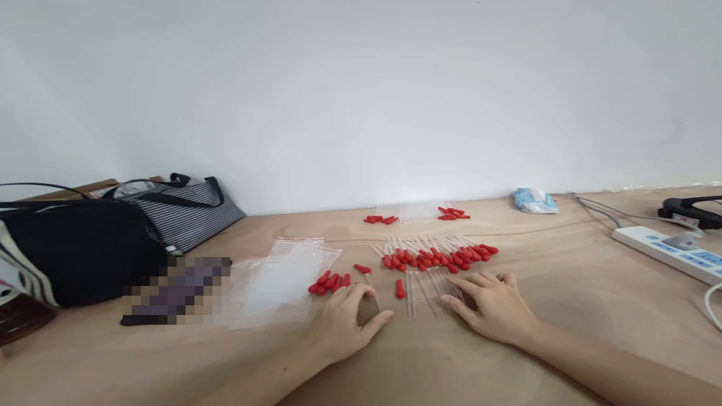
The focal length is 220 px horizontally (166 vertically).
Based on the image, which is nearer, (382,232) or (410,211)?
(382,232)

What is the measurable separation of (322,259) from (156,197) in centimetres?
39.9

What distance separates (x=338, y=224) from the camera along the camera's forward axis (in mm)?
610

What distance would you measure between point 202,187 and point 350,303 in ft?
1.905

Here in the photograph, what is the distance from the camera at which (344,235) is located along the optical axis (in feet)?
1.787

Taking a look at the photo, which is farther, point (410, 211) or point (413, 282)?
point (410, 211)

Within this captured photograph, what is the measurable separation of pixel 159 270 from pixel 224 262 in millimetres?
143

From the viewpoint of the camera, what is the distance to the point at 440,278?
0.354 metres

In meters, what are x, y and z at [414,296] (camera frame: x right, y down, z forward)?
(0.084, 0.192, 0.331)

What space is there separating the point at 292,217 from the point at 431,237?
0.424 metres

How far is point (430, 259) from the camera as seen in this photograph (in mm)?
379

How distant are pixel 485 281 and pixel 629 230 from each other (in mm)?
399

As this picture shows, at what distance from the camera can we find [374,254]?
0.451 m

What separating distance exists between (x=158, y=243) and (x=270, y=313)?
367 mm

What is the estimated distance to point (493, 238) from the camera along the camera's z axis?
43.8 cm

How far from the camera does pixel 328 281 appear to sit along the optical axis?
38.2 centimetres

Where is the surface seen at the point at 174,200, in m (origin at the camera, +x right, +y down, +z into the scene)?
(-0.403, -0.007, 0.570)

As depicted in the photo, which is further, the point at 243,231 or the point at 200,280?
the point at 243,231

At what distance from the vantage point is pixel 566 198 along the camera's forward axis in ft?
1.902

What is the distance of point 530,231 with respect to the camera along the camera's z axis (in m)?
0.444

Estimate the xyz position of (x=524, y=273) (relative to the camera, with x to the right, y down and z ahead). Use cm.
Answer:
(28.2, 16.3, 33.5)
